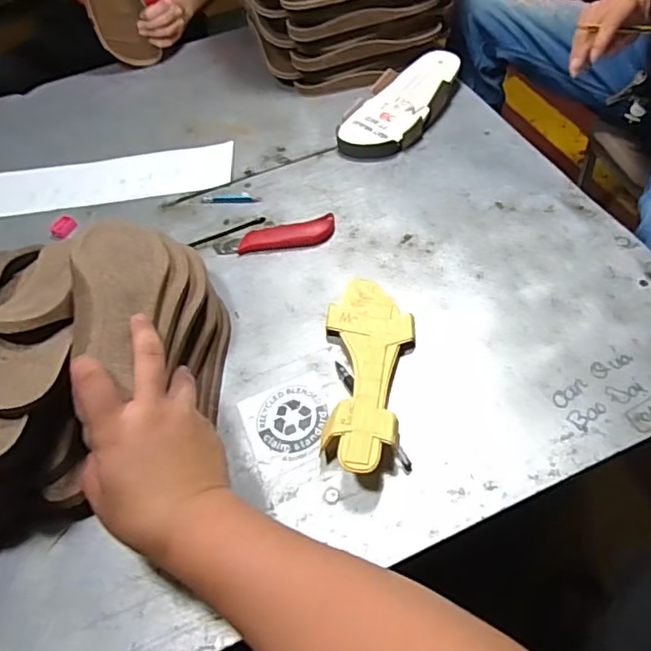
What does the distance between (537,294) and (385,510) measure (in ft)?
0.97

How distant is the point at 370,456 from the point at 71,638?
27.5cm

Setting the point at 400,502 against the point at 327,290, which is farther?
the point at 327,290

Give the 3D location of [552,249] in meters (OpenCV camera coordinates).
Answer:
(0.276, -0.093, 0.667)

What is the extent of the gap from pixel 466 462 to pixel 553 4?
33.46 inches

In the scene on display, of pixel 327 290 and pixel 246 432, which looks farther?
pixel 327 290

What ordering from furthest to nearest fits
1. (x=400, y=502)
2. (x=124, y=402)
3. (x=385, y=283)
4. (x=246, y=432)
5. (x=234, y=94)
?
(x=234, y=94), (x=385, y=283), (x=246, y=432), (x=400, y=502), (x=124, y=402)

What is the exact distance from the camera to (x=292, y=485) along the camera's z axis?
0.55 m

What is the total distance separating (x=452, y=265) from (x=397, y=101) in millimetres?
325

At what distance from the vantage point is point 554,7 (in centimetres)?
93.3

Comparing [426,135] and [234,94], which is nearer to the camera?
[426,135]

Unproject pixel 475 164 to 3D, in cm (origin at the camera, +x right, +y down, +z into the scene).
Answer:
(21.3, -23.0, 77.8)

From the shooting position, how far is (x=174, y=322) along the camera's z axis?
561 millimetres

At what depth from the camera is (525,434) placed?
54.1 cm

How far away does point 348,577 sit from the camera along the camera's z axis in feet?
1.21

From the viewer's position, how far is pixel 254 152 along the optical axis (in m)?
0.85

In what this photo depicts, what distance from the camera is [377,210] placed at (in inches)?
29.34

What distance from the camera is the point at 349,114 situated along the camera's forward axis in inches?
32.84

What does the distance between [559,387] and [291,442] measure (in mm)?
271

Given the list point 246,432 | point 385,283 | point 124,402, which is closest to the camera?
point 124,402

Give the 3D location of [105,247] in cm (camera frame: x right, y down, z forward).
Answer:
(-22.1, -8.0, 58.1)

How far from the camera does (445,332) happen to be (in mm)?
618

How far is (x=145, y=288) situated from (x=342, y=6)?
0.57 metres
